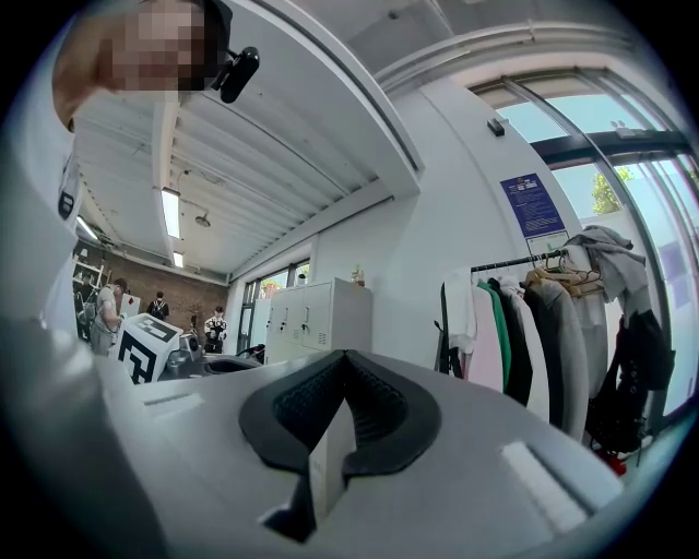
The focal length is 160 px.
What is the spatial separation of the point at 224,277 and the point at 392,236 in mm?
4890

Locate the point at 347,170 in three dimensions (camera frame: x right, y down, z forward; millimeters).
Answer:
(-18, -989, 1388)

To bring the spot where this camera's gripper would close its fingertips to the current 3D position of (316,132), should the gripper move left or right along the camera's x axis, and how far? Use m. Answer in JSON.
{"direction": "left", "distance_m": 0.252}

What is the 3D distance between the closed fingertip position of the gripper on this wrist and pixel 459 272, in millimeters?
825

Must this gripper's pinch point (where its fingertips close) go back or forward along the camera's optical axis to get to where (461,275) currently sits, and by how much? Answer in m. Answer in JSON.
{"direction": "forward", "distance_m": 0.600}

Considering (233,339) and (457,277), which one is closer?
(457,277)

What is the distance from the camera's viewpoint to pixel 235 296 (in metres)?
3.835

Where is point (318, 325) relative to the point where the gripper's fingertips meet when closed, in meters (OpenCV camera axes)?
(-0.182, 0.243, 0.860)

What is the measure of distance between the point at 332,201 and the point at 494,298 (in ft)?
5.786

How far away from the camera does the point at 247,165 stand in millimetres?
1244

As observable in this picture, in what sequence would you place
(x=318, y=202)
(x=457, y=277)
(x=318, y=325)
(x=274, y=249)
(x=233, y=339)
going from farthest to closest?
(x=233, y=339), (x=274, y=249), (x=318, y=202), (x=318, y=325), (x=457, y=277)

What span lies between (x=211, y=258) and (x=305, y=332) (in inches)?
152.37

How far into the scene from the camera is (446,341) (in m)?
0.685

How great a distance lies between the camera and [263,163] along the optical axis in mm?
1250

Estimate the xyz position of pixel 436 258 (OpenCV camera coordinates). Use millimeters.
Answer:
(581, -126, 1033)

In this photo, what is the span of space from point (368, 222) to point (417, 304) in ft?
2.963

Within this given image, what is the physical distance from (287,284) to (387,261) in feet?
6.327

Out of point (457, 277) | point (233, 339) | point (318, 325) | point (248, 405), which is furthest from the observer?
point (233, 339)

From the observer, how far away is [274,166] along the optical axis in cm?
130.1

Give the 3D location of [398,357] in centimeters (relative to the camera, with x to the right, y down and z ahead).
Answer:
(32.3, 54.0, 101.9)

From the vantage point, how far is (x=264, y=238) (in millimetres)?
2552

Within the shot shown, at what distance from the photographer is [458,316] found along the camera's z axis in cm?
65.0

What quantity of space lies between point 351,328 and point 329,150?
1404 mm

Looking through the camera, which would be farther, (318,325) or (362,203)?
(362,203)

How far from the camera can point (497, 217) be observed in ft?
2.653

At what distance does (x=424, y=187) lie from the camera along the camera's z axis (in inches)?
48.07

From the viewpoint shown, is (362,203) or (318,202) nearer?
(362,203)
